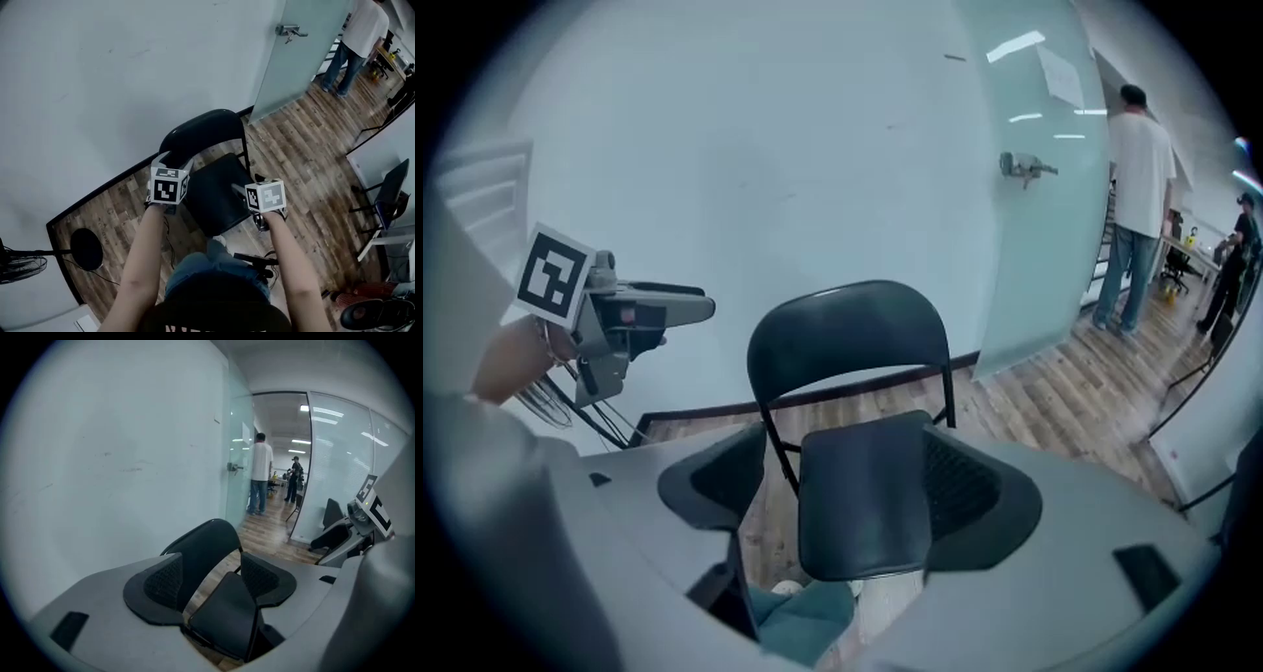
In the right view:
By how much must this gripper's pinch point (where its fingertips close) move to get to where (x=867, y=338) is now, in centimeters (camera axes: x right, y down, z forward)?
(5.6, -4.3, 29.2)

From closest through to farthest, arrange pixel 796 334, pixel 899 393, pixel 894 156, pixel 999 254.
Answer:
pixel 796 334 → pixel 894 156 → pixel 999 254 → pixel 899 393

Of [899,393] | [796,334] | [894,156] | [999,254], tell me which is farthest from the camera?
[899,393]

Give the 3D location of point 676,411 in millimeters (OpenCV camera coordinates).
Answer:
(-1167, 547, 1082)

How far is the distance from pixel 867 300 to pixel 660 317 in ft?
1.082

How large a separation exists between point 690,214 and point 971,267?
1.082 m

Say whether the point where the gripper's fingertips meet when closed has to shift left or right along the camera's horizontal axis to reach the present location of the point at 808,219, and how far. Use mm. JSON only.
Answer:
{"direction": "left", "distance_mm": 105}

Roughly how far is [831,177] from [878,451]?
802mm

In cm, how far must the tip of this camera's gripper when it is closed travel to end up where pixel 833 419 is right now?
102.3

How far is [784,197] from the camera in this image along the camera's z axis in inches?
20.83

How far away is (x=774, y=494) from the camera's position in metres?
0.751

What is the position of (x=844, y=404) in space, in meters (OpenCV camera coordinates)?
(0.010, 0.406, 1.099)

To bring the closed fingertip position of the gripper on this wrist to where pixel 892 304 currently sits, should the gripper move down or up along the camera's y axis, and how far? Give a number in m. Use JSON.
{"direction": "up", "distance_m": 0.109}

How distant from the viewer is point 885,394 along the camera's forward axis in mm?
1089

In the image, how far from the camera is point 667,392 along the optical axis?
3.158ft

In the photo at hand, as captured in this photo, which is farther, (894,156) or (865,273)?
(865,273)

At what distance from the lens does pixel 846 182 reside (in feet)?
1.716

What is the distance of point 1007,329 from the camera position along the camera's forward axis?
2.824 ft

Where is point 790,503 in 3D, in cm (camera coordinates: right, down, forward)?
(-24.1, 76.9, 71.4)

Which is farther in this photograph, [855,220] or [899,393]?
[899,393]

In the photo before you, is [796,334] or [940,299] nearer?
[796,334]

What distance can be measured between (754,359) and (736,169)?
570 millimetres

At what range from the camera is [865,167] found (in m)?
0.498

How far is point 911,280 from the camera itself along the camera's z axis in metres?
0.739

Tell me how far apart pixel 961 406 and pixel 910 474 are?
0.674 m

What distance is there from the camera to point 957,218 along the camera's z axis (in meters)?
0.605

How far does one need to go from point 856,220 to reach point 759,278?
39.4cm
